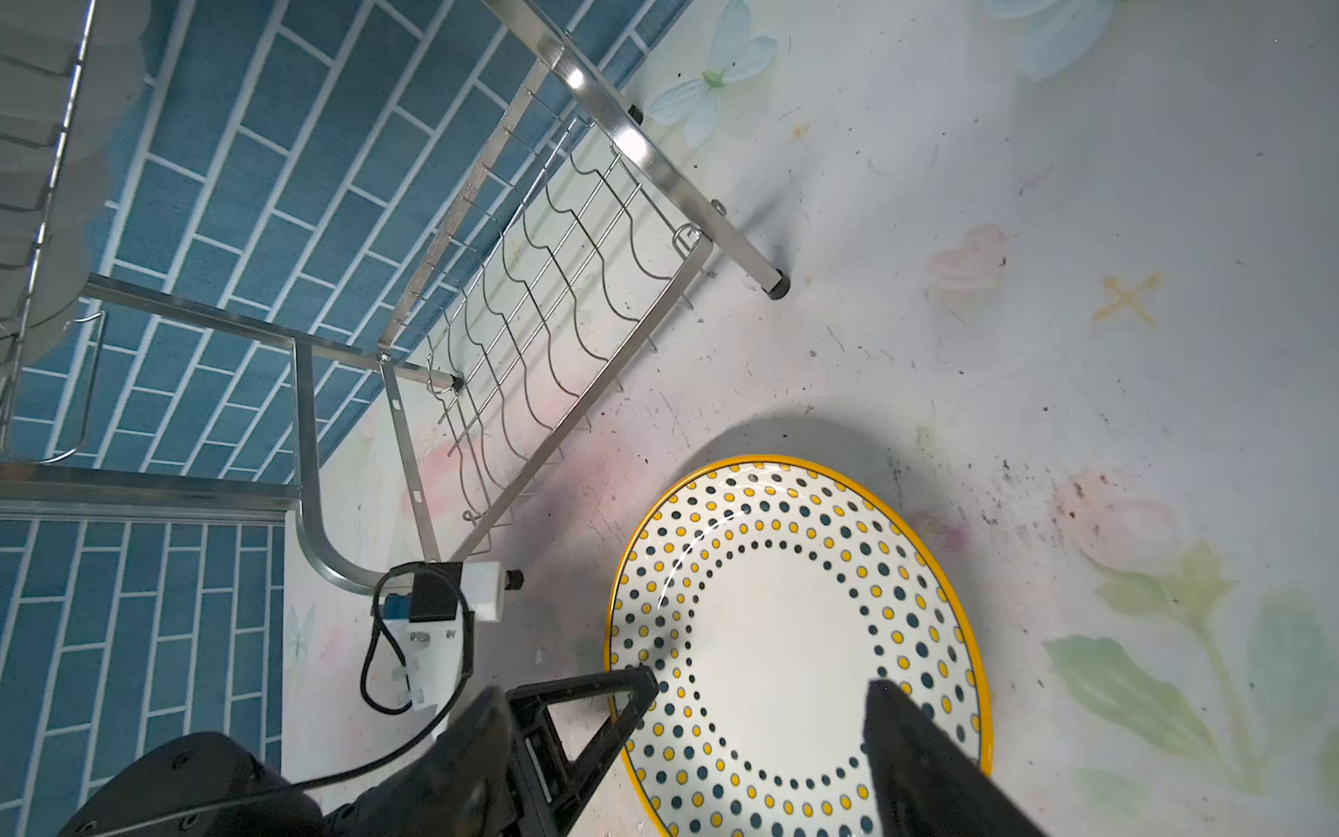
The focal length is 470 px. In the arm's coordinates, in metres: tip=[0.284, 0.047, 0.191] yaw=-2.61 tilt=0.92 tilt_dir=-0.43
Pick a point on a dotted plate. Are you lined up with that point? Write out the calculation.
Dotted plate: pixel (783, 594)
Where the gripper would land if lowered vertically: (892, 621)
Error right in the image ≈ -0.059 m
Error up in the image ≈ 0.009 m
Image right, in the arm's axes = (cos(yaw), sin(yaw)) = (cos(-2.61), sin(-2.61)) = (-0.862, -0.507)
Image up, in the arm's axes = (-sin(yaw), cos(yaw)) = (0.507, -0.862)
Move = error right · image right + error up · image up = -0.059 · (-0.862, -0.507) + 0.009 · (0.507, -0.862) = (0.055, 0.022) m
Goal = tip + move = (0.284, 0.047) + (0.055, 0.022) = (0.339, 0.069) m
Distance to move = √(0.055² + 0.022²) = 0.059 m
Lined up (within 0.02 m)? 0.059 ≥ 0.02, so no
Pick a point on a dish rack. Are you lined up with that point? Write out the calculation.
Dish rack: pixel (611, 231)
Where the gripper would land if lowered vertically: (892, 621)
Error right in the image ≈ -0.207 m
Error up in the image ≈ 0.292 m
Image right, in the arm's axes = (cos(yaw), sin(yaw)) = (cos(-2.61), sin(-2.61)) = (-0.862, -0.507)
Image up, in the arm's axes = (-sin(yaw), cos(yaw)) = (0.507, -0.862)
Move = error right · image right + error up · image up = -0.207 · (-0.862, -0.507) + 0.292 · (0.507, -0.862) = (0.326, -0.147) m
Goal = tip + move = (0.284, 0.047) + (0.326, -0.147) = (0.610, -0.100) m
Distance to move = √(0.326² + (-0.147)²) = 0.358 m
Lined up (within 0.02 m)? 0.358 ≥ 0.02, so no
